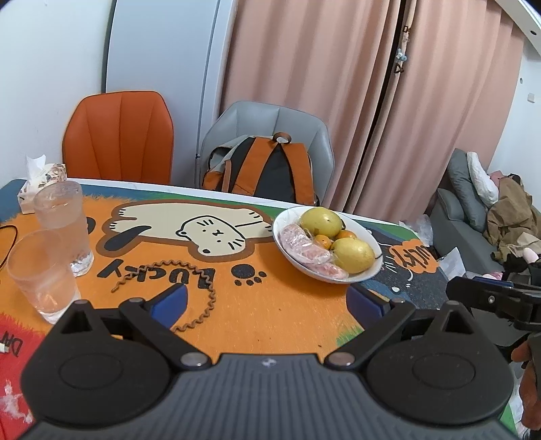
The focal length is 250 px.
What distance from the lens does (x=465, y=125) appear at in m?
1.495

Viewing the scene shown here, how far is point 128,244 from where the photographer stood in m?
0.374

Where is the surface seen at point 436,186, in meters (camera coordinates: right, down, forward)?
(1.464, -0.339, 1.816)

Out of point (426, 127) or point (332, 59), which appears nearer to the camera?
point (332, 59)

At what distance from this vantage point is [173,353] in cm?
6.0

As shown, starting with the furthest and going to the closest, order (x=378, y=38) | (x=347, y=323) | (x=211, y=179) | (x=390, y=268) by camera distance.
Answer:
(x=378, y=38)
(x=211, y=179)
(x=390, y=268)
(x=347, y=323)

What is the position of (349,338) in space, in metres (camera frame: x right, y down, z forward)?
(0.114, 0.158, 0.315)

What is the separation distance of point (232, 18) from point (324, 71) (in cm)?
63.6

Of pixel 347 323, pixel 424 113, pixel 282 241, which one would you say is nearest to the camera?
pixel 347 323

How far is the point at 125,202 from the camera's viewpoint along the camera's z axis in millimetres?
466

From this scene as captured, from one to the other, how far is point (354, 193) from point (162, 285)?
168.0 cm

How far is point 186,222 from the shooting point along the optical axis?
45.8 cm

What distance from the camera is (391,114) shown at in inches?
56.09

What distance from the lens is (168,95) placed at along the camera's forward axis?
926 millimetres

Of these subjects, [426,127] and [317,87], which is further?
[426,127]

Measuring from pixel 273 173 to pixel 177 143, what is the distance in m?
0.537

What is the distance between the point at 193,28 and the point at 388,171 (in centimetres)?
155.9

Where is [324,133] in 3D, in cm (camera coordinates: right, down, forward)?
(20.9, -33.8, 86.6)

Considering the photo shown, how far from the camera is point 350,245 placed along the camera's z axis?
0.391 m

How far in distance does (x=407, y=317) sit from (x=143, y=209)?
0.490 metres

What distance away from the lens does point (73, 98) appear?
675 mm

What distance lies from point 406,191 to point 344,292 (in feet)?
5.838

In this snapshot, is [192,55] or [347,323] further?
[192,55]
